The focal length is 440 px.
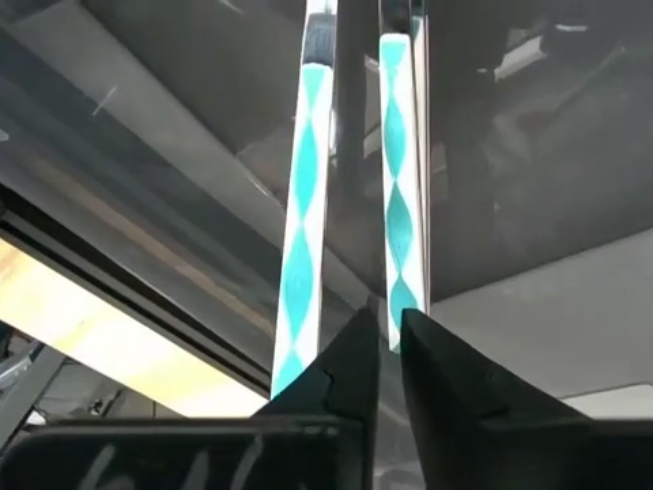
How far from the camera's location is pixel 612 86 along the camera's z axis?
11.1 centimetres

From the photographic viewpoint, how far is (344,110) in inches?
5.15

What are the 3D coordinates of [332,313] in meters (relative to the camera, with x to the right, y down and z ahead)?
(0.003, 0.030, 0.195)

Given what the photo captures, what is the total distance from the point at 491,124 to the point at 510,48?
22 millimetres

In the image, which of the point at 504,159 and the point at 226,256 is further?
the point at 226,256

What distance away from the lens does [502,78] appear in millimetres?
116

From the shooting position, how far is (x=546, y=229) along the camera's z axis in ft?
0.483

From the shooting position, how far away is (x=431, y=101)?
12.4cm

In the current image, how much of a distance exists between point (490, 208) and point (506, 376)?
0.088 meters

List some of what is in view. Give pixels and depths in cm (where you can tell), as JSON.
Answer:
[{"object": "grey bin", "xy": [563, 164], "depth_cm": 12.9}, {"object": "patterned handle", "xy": [399, 291]}]

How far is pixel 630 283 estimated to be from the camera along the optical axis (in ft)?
0.515

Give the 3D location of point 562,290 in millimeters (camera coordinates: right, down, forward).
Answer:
(92, 18, 166)

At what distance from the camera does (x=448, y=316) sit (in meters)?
0.187

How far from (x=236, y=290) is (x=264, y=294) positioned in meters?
0.011

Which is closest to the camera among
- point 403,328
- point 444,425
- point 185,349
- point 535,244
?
point 444,425

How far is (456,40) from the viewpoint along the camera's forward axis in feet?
0.366

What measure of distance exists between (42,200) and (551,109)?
0.543 feet

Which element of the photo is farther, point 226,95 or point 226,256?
point 226,256
